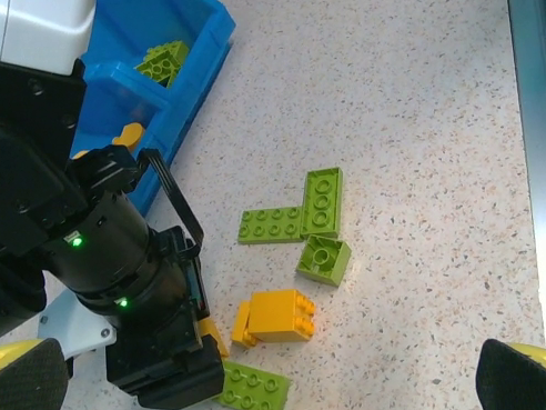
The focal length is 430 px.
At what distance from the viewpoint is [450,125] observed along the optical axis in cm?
37.0

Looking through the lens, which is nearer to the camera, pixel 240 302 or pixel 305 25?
pixel 240 302

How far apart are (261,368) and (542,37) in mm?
368

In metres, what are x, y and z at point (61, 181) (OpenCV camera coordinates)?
(-0.085, -0.009, 0.172)

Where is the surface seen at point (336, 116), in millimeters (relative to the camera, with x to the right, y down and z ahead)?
(64, -89, 434)

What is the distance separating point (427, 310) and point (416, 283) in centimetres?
2.1

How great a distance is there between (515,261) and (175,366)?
0.24 meters

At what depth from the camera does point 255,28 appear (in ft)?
1.89

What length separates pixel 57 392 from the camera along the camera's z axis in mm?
91

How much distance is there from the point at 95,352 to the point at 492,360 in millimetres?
418

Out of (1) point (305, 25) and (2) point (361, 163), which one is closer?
(2) point (361, 163)

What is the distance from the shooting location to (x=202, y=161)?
492 millimetres

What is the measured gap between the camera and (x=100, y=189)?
211 mm

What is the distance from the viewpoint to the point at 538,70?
36.1cm

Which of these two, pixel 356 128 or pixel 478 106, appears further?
pixel 356 128

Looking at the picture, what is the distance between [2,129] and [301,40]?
426mm

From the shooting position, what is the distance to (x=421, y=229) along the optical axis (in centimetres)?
33.7

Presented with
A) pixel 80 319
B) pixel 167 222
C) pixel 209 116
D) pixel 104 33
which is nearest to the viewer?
pixel 80 319

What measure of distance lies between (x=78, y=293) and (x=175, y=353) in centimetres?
6.9

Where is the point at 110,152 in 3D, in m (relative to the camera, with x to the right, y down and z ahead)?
(-0.086, -0.028, 0.227)

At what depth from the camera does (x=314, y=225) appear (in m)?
0.37

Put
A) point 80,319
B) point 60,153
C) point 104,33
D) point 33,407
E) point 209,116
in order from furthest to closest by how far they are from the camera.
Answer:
point 104,33 > point 209,116 > point 80,319 > point 60,153 > point 33,407

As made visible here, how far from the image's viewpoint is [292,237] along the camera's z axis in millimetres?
376
